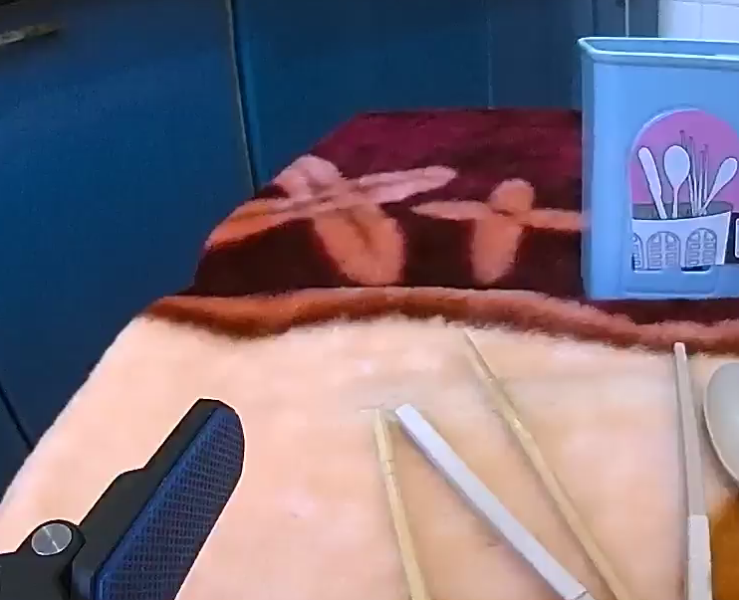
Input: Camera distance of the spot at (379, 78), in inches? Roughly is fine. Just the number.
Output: 32
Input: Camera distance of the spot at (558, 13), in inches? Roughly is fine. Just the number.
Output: 41
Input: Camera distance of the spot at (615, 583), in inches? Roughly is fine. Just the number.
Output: 5
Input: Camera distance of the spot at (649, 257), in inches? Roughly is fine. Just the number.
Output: 9
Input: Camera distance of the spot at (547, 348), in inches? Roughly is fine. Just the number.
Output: 9
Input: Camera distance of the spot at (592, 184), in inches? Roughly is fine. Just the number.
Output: 9
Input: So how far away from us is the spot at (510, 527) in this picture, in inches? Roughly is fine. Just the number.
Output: 6
